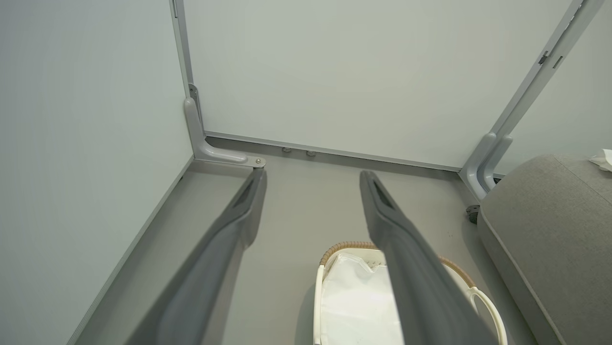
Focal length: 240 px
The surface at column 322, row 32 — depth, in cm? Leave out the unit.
59.2
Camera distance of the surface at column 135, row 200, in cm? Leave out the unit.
44.4
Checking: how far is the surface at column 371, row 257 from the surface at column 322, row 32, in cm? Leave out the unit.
54.7
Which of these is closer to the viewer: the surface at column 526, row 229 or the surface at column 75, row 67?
surface at column 75, row 67
